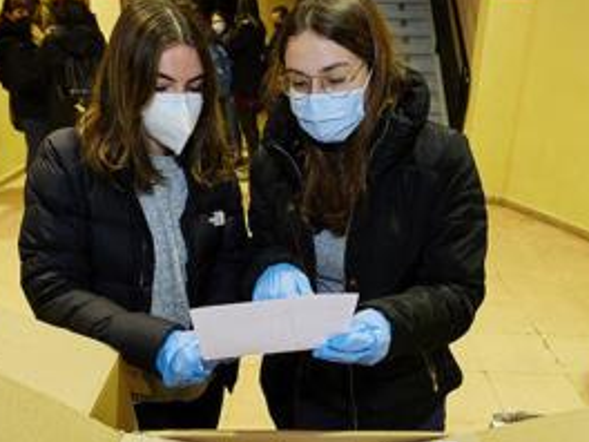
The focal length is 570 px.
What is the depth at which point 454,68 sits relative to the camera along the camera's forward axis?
5.96 m

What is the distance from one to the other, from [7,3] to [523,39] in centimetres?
390

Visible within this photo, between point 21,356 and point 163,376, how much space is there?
11.5 inches

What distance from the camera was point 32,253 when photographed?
126cm

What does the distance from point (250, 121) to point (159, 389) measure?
5.00 metres

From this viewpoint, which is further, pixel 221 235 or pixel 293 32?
pixel 221 235

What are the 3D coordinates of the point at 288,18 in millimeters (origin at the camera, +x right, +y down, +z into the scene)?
(-10, -406, 1203)

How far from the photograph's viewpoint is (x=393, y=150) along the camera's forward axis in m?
1.14

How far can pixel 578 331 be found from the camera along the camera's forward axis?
3067 millimetres

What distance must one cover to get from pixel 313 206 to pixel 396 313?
284 mm

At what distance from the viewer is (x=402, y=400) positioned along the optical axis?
4.14 ft

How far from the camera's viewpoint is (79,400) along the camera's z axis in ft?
3.00

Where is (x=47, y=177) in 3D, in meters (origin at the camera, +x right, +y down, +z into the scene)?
(-0.53, -0.09, 1.26)

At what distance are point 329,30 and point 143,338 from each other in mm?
708

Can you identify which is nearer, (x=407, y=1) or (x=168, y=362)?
(x=168, y=362)

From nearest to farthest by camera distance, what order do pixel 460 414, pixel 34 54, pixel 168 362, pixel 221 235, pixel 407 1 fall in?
pixel 168 362 < pixel 221 235 < pixel 460 414 < pixel 34 54 < pixel 407 1

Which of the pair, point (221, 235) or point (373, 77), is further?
point (221, 235)

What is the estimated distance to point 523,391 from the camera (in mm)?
2553

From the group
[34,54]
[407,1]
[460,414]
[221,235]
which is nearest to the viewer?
[221,235]

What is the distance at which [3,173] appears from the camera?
18.2 feet

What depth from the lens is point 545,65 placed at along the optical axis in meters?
4.56

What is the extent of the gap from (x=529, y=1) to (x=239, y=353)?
4558 millimetres

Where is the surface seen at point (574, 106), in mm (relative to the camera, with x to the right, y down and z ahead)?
(2118, -850, 4363)
